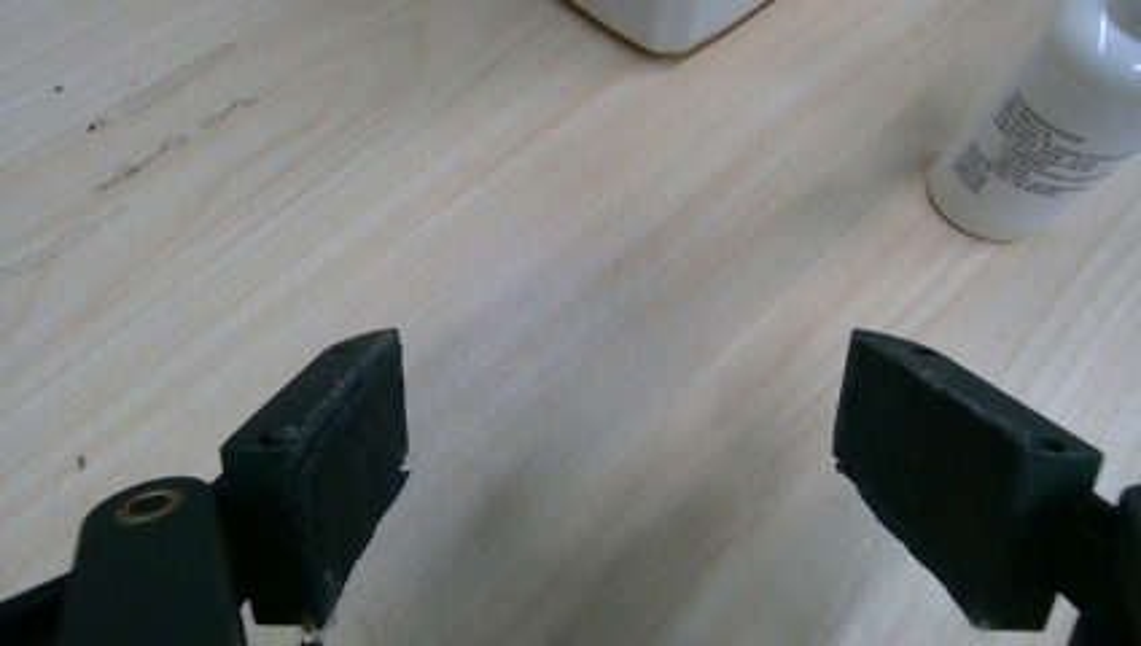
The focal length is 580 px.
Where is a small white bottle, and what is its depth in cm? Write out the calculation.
Position in the image: (1056, 133)
Edge pixels: (1008, 81), (1116, 169)
Apparent span = sqrt((1116 - 1008)^2 + (169 - 81)^2) = 139 px
Real span: about 2.9 cm
Distance = focal length * real span / apparent span = 580 * 2.9 / 139 = 12.1 cm
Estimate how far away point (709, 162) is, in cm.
16.6
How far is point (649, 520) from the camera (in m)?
0.127
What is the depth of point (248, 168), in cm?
17.1
